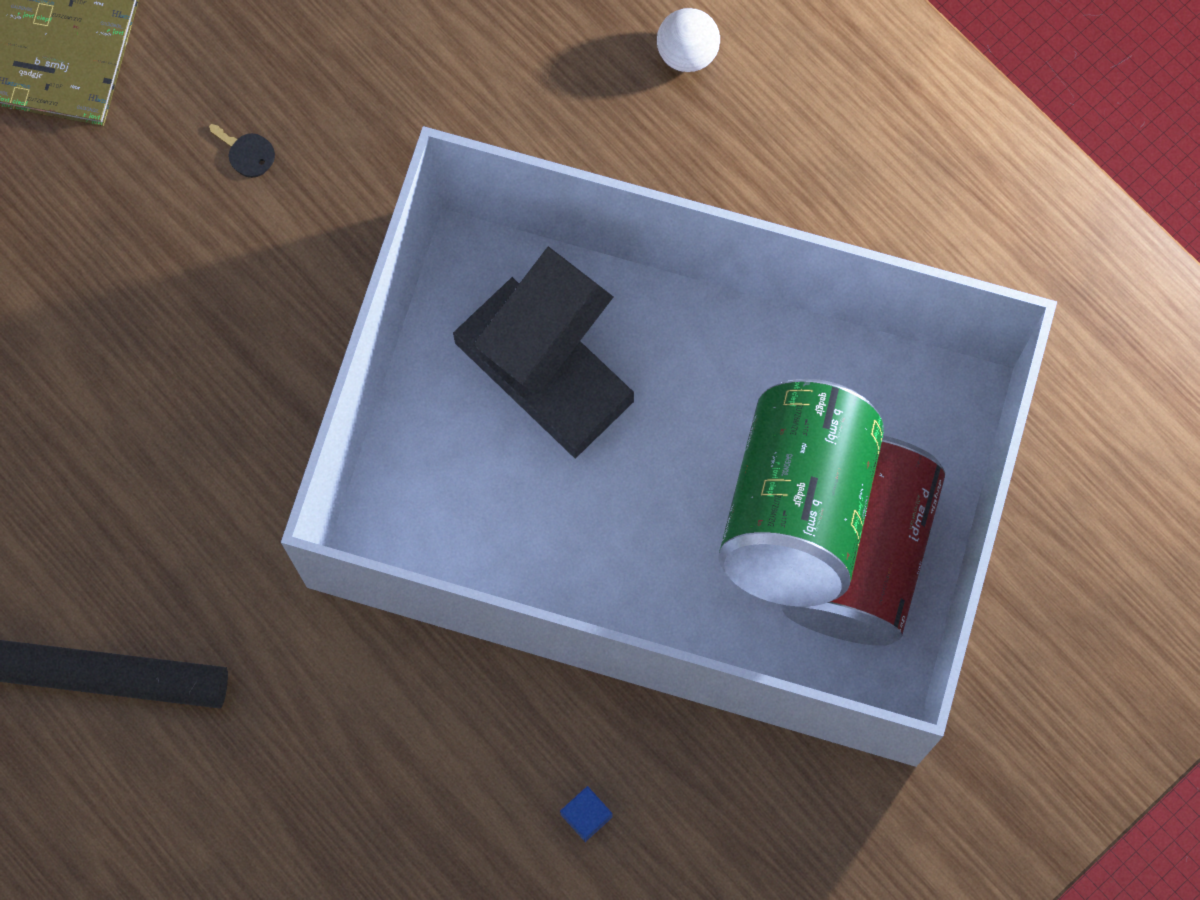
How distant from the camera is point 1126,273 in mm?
1512

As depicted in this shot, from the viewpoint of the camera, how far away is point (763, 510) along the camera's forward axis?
1.315m

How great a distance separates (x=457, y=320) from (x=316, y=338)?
0.088m

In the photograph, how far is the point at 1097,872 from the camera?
2.325 metres

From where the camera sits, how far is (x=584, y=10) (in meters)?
1.561

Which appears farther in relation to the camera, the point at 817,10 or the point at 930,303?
the point at 817,10

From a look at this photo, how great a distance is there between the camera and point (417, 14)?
156.0 cm

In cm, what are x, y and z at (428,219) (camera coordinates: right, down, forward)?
(-10.5, -14.2, 148.6)

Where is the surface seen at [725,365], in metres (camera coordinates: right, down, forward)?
(0.078, -0.052, 1.494)

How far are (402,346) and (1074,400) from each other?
0.416 m

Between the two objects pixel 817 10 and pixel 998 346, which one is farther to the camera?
pixel 817 10

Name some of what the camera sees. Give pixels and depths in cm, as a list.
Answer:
- can (802, 493): 131.6 cm
- cube (586, 814): 140.2 cm

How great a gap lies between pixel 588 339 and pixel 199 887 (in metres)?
0.405

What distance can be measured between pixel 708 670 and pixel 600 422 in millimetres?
197

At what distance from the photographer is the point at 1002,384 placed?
1.490 meters

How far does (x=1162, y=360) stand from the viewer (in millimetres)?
1496

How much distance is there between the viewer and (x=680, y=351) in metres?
1.496
